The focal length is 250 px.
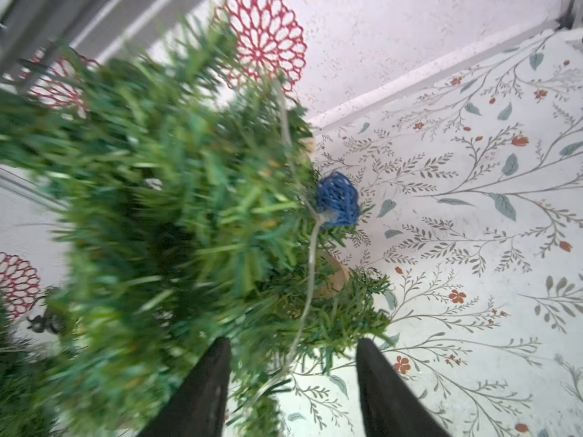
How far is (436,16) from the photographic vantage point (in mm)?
380

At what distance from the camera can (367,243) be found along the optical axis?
1.125ft

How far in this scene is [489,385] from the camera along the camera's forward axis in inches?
8.83

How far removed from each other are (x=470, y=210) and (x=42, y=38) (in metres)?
0.576

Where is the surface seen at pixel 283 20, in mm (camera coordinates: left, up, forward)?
(13, 297, 387)

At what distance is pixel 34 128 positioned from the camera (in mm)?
99

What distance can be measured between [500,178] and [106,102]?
38.5 centimetres

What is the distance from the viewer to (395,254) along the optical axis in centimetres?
31.7

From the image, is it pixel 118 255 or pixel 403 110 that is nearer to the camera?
pixel 118 255

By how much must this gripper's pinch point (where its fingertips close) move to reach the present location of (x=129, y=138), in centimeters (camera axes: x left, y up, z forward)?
(7.7, 8.4, 1.8)

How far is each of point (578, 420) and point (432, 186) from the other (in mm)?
236

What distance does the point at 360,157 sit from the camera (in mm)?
418

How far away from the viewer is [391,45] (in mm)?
414

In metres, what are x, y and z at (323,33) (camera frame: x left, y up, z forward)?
(-0.054, 0.287, 0.401)

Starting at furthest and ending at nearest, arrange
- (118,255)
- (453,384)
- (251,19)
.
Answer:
(251,19) > (453,384) > (118,255)

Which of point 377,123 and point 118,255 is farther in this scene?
point 377,123

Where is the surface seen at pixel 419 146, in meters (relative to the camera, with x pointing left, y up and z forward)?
(-0.195, 0.102, 0.370)

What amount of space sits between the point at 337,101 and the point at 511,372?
0.461 meters

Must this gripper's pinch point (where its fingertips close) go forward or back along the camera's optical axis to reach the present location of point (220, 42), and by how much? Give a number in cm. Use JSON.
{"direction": "forward", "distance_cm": 2.0}

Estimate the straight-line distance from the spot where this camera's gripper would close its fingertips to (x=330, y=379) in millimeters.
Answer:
239

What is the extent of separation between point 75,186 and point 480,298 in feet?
1.113

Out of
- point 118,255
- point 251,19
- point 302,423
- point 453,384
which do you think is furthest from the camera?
point 251,19

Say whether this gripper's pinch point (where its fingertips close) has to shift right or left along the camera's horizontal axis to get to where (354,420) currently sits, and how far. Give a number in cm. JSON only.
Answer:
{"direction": "right", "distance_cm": 6.6}

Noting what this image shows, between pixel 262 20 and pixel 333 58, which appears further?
pixel 333 58

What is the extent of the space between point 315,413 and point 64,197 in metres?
0.308

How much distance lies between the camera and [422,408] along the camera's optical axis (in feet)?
0.207

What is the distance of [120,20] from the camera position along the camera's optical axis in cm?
38.6
